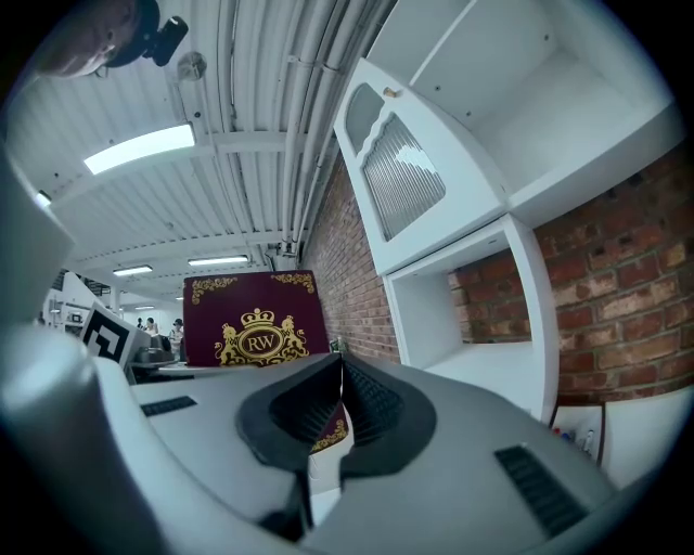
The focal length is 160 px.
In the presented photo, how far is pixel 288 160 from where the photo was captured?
123.7cm

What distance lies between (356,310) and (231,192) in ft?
6.979

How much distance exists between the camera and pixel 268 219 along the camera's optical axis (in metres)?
2.564

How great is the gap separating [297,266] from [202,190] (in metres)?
2.286

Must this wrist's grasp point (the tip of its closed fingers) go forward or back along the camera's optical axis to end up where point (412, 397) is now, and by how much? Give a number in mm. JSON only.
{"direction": "back", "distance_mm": 51}

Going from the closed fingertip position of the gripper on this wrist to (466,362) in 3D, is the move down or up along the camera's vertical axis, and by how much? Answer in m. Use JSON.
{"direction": "down", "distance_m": 0.147}

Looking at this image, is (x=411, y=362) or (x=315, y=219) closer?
(x=411, y=362)

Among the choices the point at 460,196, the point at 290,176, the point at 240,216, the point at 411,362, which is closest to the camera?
the point at 460,196

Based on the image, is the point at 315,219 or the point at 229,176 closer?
the point at 229,176

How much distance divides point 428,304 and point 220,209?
9.372 ft

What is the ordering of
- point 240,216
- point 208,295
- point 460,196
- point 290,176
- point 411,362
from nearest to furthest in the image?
point 208,295 → point 460,196 → point 411,362 → point 290,176 → point 240,216

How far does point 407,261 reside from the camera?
31.7cm

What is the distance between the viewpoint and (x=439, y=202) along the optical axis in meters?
0.220

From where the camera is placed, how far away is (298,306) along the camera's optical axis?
7.32 inches

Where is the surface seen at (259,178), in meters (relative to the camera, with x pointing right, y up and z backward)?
(-1.080, 1.210, -1.729)

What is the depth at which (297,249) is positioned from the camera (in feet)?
9.930

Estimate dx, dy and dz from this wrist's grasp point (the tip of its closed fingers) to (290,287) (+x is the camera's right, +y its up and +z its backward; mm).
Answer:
(-60, 38, -82)

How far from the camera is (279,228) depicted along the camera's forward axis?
2871 millimetres

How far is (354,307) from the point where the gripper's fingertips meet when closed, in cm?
126.7

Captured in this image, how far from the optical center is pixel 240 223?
2422 millimetres

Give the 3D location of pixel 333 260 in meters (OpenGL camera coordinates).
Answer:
(-0.136, 0.153, -1.691)

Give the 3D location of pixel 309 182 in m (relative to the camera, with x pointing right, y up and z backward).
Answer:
(-0.393, 0.988, -1.589)

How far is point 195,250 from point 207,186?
66.62 inches

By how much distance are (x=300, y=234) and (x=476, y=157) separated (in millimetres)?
2539

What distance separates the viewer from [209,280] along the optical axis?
0.149 metres

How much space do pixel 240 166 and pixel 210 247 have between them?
1.863 metres

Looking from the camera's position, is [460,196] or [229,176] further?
[229,176]
